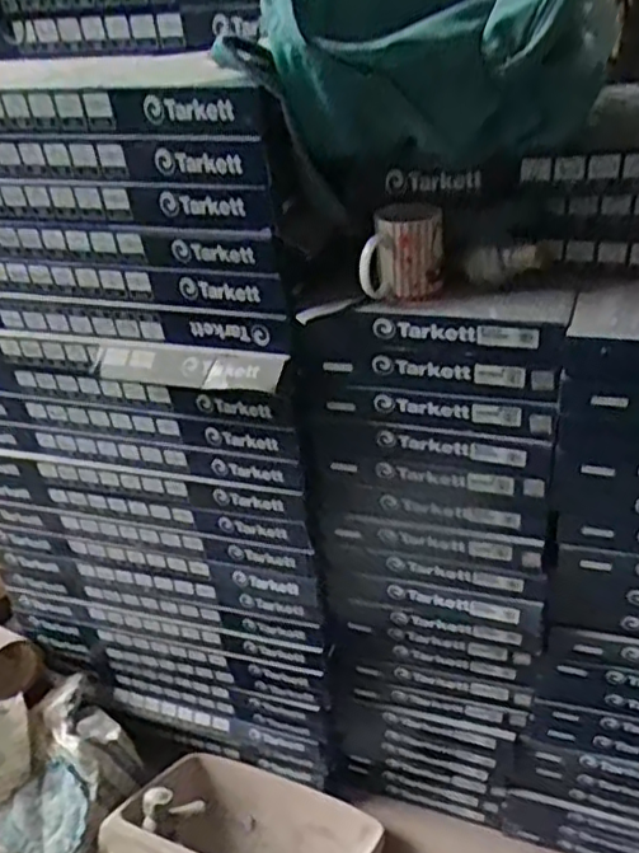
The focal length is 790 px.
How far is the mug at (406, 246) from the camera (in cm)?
91.8
